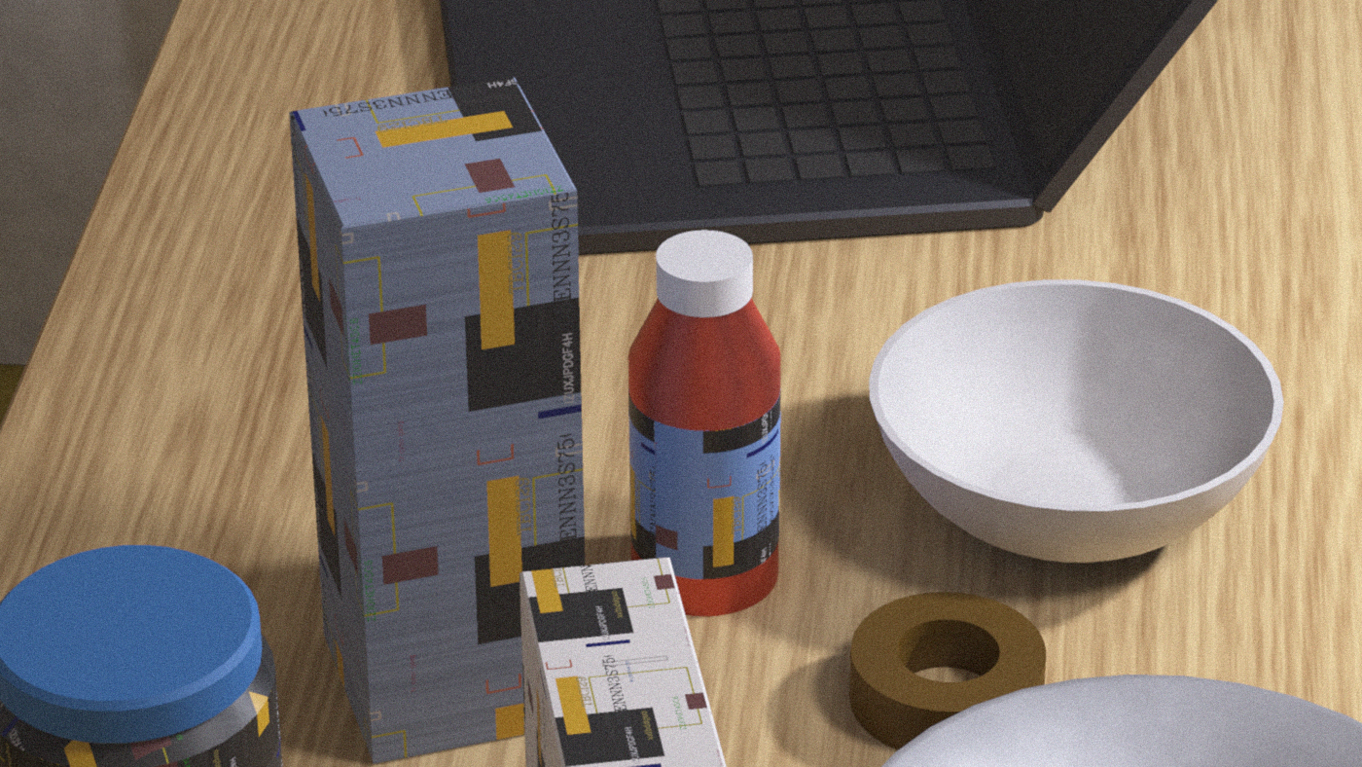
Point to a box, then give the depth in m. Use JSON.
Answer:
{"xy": [438, 398], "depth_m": 1.193}

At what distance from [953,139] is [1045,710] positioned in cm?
35.5

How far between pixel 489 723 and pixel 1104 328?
10.82 inches

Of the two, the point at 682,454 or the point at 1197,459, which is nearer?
the point at 682,454

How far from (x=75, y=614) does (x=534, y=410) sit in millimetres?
151

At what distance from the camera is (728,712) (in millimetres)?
1281

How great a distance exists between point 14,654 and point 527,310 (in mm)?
178

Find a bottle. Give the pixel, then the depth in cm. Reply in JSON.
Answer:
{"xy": [706, 427], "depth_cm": 128.1}

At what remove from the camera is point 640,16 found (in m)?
1.629

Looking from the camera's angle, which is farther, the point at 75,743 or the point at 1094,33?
the point at 1094,33

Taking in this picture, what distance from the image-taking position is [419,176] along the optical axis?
1.174 m

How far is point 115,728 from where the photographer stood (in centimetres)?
111.6

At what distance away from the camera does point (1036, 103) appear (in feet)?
5.059

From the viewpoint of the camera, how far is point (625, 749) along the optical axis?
3.294 feet

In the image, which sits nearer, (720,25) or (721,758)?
(721,758)

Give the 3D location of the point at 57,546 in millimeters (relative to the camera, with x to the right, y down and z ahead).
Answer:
(-206, 54, 1355)

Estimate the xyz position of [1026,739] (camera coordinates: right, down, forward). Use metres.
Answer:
(0.105, 0.108, 1.241)

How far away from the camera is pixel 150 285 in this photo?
148.8 cm

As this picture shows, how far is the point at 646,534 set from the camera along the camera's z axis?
1314mm
